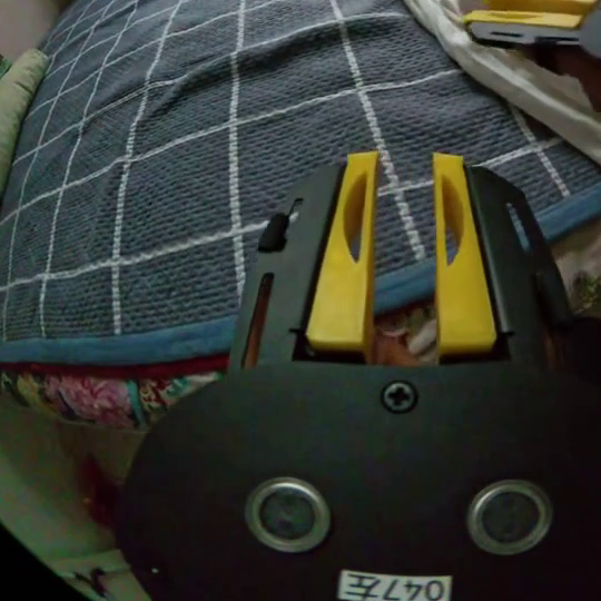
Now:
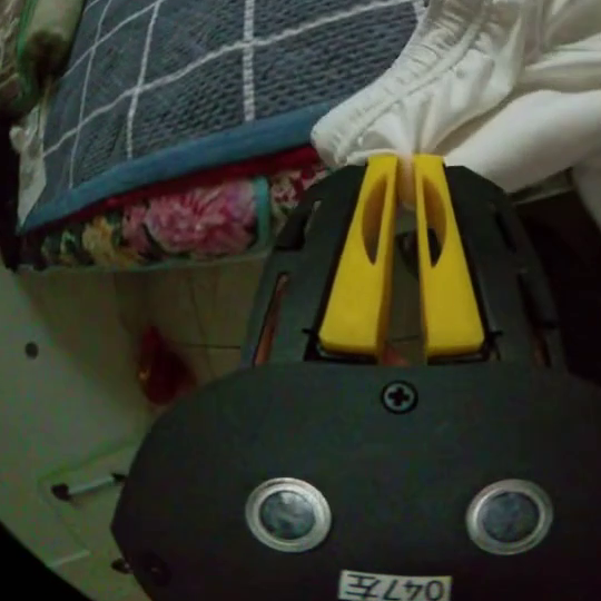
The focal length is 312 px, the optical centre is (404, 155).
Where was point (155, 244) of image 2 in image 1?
[69, 408]
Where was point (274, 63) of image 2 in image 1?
[133, 286]
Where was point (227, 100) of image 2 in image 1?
[102, 313]
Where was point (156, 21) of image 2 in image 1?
[59, 210]
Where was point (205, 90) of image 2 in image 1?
[88, 298]
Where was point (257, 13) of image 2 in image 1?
[123, 231]
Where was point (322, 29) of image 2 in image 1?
[165, 258]
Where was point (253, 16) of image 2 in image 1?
[120, 233]
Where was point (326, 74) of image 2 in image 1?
[167, 303]
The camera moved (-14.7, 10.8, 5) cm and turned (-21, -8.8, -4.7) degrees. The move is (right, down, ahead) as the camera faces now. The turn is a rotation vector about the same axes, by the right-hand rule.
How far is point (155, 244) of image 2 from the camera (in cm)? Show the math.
In image 1: (69, 408)
Lens distortion: too large to triangulate
Depth by eye ≈ 29.1 cm
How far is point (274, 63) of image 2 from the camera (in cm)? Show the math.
In image 1: (133, 286)
Lens distortion: too large to triangulate
Depth by eye ≈ 29.3 cm
